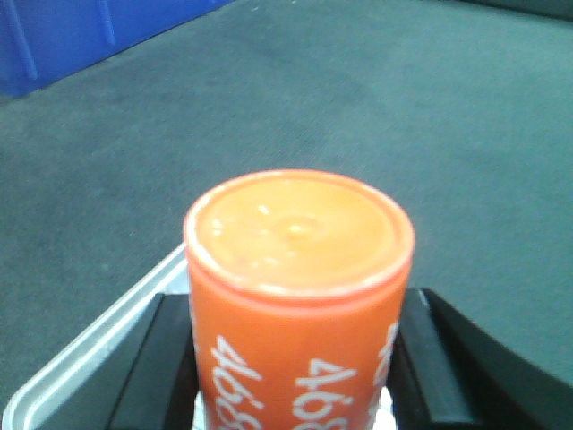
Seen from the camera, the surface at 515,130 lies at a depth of 43cm.
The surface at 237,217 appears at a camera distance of 9cm.
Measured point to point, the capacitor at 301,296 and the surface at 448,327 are 4cm apart.
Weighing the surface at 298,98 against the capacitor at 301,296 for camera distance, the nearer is the capacitor at 301,296.
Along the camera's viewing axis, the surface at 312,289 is 7cm out.
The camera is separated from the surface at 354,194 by 9cm.
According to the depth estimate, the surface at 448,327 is 9cm from the camera.
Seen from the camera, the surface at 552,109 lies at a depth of 47cm.
